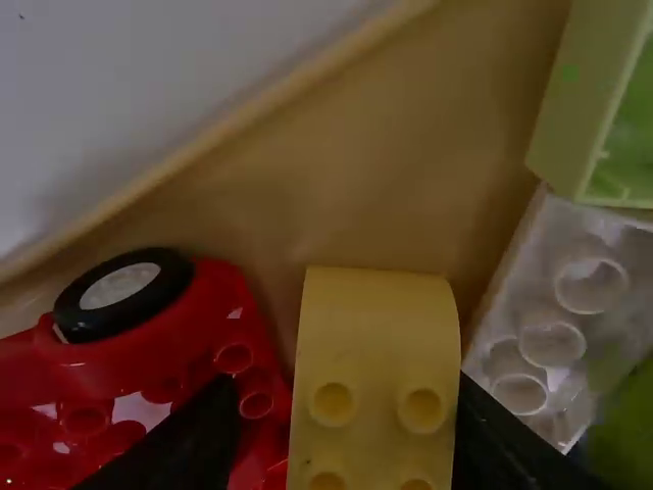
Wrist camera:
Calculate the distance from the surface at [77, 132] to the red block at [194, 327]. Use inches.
approximately 2.0 in

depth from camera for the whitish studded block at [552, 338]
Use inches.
approximately 3.7 in

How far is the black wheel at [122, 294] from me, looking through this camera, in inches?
approximately 3.0 in

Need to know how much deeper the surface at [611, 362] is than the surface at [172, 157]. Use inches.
approximately 0.8 in

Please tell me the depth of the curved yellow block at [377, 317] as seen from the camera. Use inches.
approximately 3.1 in

